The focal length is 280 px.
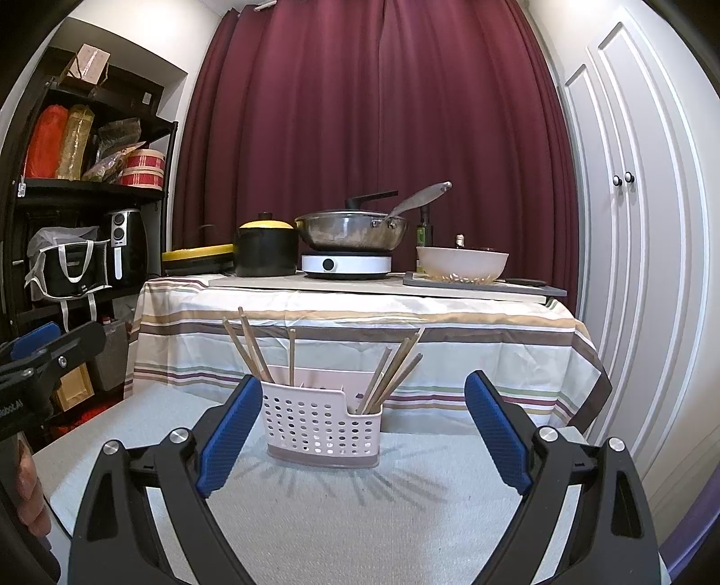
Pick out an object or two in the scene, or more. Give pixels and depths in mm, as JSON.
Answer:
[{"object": "pale pink perforated holder", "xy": [322, 425], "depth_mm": 369}]

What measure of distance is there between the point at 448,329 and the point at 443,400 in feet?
0.518

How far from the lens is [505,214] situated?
942 millimetres

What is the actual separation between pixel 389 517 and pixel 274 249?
73.3 centimetres

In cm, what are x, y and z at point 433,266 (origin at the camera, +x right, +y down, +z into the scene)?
(16.5, -8.8, 62.9)

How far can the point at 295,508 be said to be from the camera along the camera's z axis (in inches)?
11.40

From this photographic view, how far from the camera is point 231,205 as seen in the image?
112.1 centimetres

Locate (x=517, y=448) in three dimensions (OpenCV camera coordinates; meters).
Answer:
(0.050, 0.047, 0.070)

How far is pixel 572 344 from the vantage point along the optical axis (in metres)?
0.461

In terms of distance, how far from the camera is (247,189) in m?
1.068

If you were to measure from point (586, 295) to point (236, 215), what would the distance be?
1.557 meters

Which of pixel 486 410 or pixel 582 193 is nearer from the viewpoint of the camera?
pixel 486 410

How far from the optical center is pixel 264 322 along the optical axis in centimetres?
59.3

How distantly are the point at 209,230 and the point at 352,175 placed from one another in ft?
2.315

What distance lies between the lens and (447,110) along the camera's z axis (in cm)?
89.1

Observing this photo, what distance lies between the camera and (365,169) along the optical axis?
1.034 m

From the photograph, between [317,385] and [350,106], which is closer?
[317,385]

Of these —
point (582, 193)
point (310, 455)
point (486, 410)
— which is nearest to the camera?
point (486, 410)
